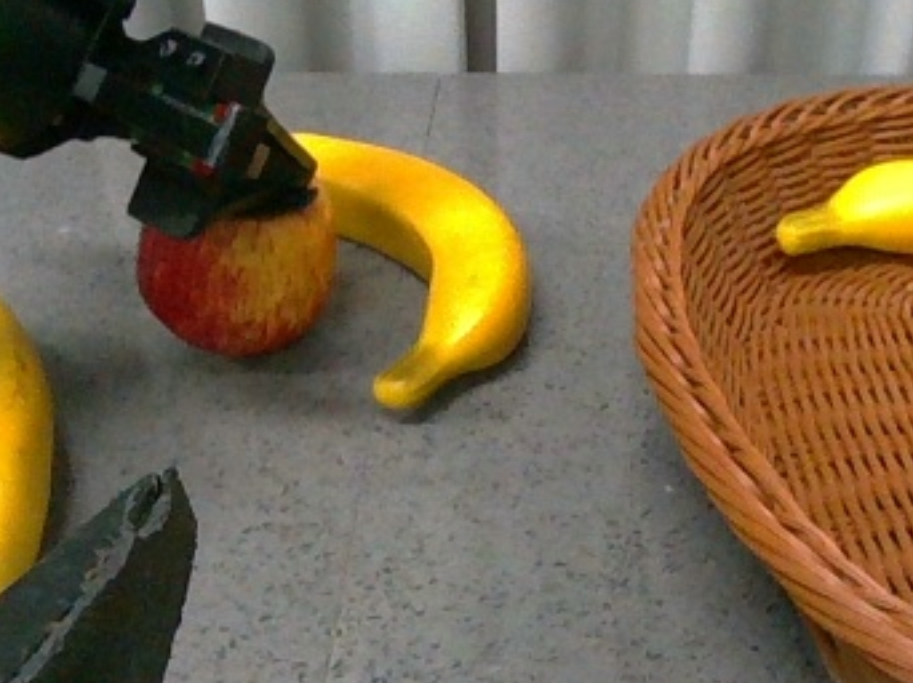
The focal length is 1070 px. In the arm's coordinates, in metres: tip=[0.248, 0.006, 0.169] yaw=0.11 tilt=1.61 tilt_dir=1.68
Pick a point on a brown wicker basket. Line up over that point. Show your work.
Brown wicker basket: pixel (879, 409)
Going straight down, the gripper lands: below the image
Gap right in the image ~ 0.110 m
Gap up in the image ~ 0.200 m
Image right, in the arm's axes = (cos(yaw), sin(yaw)) = (cos(0.11), sin(0.11)) = (0.994, 0.110)
Image up, in the arm's axes = (-sin(yaw), cos(yaw)) = (-0.110, 0.994)
Move = gap right * image right + gap up * image up = 0.110 * (0.994, 0.110) + 0.200 * (-0.110, 0.994) = (0.087, 0.211) m
New position = tip + move = (0.248, 0.006) + (0.087, 0.211) = (0.335, 0.217) m
Distance to move = sqrt(0.087**2 + 0.211**2) = 0.228 m
Lined up already (within 0.02 m)? 0.228 >= 0.02, so no
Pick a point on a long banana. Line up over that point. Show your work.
Long banana: pixel (404, 204)
Going straight down, the gripper lands: below the image
Gap right in the image ~ -0.049 m
Gap up in the image ~ 0.304 m
Image right, in the arm's axes = (cos(yaw), sin(yaw)) = (cos(0.11), sin(0.11)) = (0.994, 0.110)
Image up, in the arm's axes = (-sin(yaw), cos(yaw)) = (-0.110, 0.994)
Move = gap right * image right + gap up * image up = -0.049 * (0.994, 0.110) + 0.304 * (-0.110, 0.994) = (-0.082, 0.297) m
New position = tip + move = (0.248, 0.006) + (-0.082, 0.297) = (0.166, 0.303) m
Distance to move = sqrt((-0.082)**2 + 0.297**2) = 0.308 m
Lined up already (within 0.02 m)? 0.308 >= 0.02, so no
